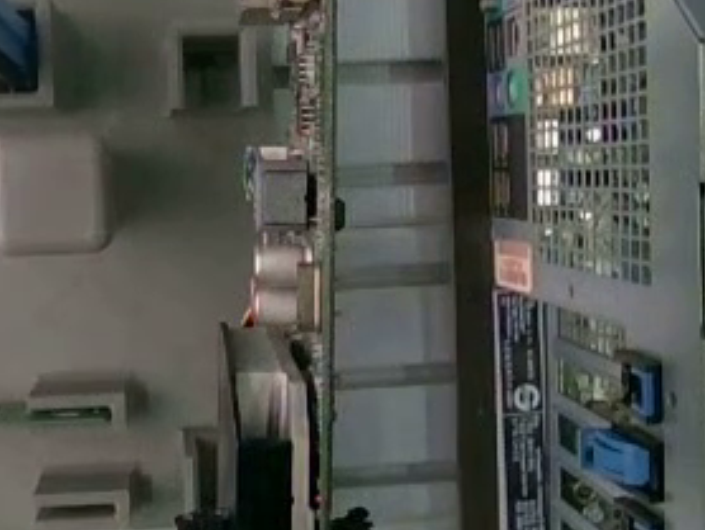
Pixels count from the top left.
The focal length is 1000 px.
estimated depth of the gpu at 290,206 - 15.3 cm.
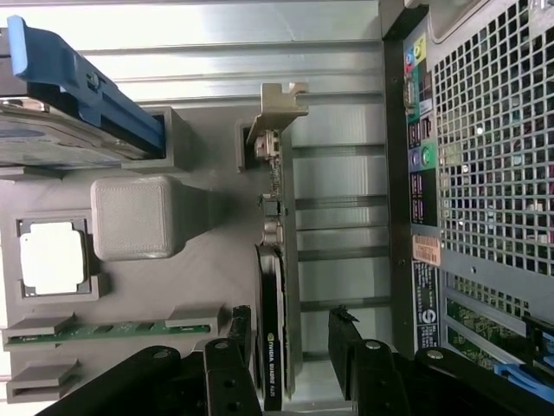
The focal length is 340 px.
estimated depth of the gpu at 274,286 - 18.0 cm.
